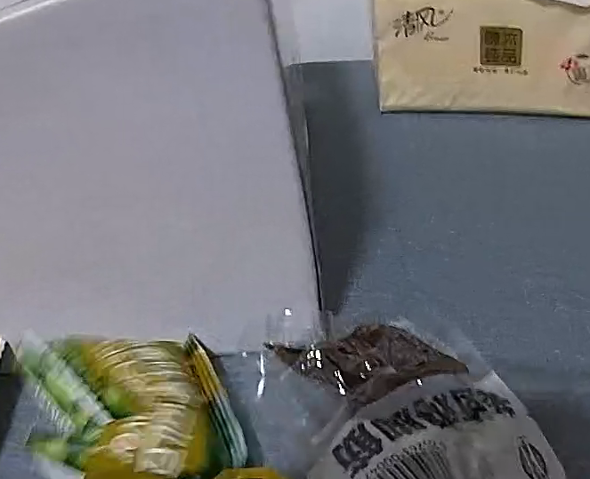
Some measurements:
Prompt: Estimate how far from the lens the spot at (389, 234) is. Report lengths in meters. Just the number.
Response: 0.217

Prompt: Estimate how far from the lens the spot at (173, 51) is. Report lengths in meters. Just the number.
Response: 0.112

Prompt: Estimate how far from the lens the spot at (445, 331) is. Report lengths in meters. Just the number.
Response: 0.173

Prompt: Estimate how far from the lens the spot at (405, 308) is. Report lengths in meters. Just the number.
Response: 0.183

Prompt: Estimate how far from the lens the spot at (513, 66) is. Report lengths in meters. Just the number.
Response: 0.272

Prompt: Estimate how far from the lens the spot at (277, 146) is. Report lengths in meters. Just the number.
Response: 0.128

